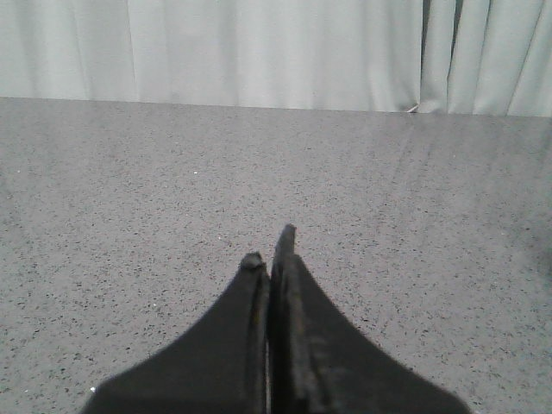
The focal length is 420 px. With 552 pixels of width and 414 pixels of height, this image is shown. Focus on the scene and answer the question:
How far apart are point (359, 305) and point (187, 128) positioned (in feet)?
1.454

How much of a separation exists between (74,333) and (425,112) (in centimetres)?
70.7

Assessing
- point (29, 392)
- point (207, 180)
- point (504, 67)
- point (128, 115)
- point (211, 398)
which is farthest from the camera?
point (504, 67)

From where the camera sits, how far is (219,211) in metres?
0.474

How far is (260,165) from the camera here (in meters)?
0.583

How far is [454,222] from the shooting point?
47.8 cm

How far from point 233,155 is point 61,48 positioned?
0.393 metres

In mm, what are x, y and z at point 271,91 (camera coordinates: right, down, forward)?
(-10, -179, 790)

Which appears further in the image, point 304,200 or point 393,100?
point 393,100

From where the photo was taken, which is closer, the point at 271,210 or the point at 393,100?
the point at 271,210

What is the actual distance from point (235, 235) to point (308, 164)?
197 mm

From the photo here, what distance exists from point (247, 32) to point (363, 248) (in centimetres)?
47.9

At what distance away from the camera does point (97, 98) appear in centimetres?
78.3

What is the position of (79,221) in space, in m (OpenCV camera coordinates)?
(-0.206, 0.035, 0.446)

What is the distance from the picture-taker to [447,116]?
2.620ft

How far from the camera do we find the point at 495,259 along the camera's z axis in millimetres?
421

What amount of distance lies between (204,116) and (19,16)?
34.9 centimetres

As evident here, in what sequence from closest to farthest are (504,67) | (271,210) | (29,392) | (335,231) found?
(29,392) → (335,231) → (271,210) → (504,67)

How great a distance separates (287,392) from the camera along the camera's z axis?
0.236 ft

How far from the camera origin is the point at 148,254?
15.83 inches

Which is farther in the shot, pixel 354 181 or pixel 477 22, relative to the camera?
pixel 477 22

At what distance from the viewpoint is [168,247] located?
0.412 metres

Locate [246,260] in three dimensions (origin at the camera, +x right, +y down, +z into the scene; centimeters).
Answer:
(-0.8, 2.0, 11.5)
